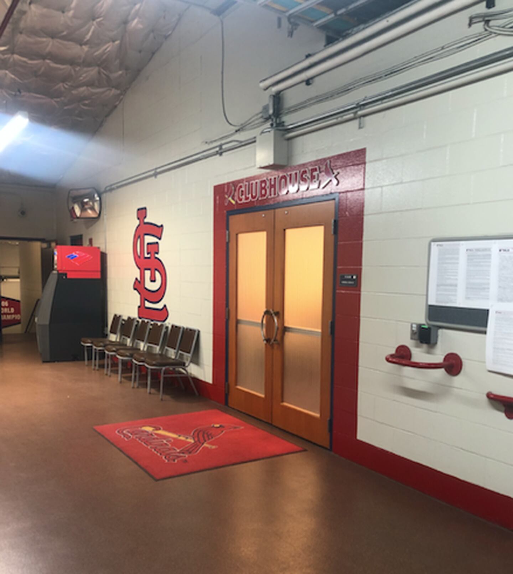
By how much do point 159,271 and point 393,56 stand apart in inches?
164

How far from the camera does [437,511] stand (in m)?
3.07

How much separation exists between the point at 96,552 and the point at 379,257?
8.40 feet

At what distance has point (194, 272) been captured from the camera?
5898 millimetres

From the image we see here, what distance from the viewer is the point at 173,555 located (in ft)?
8.46

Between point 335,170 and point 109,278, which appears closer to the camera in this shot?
point 335,170

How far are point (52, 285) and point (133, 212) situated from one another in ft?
6.28

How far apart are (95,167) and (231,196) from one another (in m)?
4.45

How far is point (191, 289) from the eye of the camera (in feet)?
19.6

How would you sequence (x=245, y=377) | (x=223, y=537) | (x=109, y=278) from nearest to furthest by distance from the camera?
(x=223, y=537), (x=245, y=377), (x=109, y=278)

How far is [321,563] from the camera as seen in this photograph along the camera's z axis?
2.53m

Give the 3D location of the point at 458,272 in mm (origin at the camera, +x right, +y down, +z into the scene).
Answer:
(1242, -92, 3049)

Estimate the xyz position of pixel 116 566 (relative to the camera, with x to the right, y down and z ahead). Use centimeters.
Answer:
(-70, 140, 248)

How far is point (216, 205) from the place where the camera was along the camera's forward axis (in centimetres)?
543

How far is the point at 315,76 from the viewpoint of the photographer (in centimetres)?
405

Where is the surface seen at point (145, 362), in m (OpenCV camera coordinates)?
(-1.27, 0.86, 5.69)

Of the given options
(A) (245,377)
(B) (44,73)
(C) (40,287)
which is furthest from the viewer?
(C) (40,287)

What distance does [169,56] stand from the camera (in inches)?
249

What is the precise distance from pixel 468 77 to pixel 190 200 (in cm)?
360

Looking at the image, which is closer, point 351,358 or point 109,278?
point 351,358

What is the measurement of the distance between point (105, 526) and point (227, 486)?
86cm

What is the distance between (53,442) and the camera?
4211 mm
